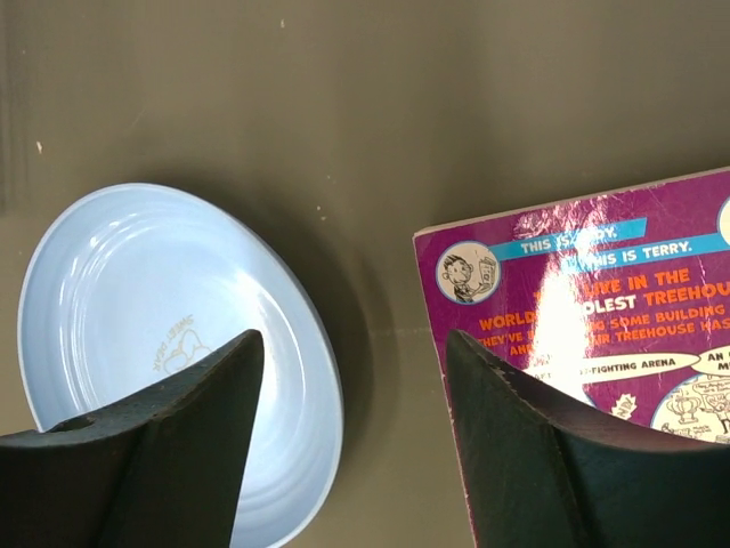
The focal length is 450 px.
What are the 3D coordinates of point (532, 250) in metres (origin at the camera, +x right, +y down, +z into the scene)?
(0.059, -0.010, 0.157)

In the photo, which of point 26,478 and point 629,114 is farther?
point 629,114

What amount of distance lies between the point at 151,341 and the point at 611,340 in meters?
0.22

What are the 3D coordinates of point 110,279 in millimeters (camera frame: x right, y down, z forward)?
(-138, 1, 241)

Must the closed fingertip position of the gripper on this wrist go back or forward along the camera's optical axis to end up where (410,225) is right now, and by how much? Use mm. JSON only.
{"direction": "forward", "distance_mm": 48}

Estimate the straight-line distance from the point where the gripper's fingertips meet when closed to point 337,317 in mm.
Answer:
68

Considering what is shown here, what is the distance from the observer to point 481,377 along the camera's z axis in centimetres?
10.6

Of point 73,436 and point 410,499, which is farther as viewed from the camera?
point 410,499

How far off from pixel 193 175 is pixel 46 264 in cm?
9.5

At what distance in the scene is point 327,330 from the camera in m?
0.22

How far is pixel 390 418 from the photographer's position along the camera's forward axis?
0.22 meters

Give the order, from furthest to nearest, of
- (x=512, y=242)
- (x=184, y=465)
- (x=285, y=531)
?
(x=285, y=531)
(x=512, y=242)
(x=184, y=465)

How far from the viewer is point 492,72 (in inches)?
6.91

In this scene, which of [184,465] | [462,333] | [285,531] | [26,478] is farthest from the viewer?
[285,531]

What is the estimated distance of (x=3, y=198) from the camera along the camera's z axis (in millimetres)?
274

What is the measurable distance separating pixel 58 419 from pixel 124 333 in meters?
0.07

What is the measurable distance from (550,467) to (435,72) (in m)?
0.16

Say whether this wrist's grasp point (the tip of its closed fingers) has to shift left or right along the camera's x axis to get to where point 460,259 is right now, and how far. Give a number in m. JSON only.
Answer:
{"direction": "right", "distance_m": 0.038}

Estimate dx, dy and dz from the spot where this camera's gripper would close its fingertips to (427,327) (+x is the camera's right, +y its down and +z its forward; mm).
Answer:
(32, 2, 54)

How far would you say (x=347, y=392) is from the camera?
8.75 inches

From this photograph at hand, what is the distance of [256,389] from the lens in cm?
13.7

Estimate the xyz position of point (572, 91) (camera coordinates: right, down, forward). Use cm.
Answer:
(7.9, -7.1, 16.8)

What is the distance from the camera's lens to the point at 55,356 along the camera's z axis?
0.840ft

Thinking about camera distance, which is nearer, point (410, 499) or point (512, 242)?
point (512, 242)

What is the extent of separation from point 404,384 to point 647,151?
5.45 inches

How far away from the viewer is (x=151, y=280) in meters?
0.24

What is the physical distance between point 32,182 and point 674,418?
0.34 m
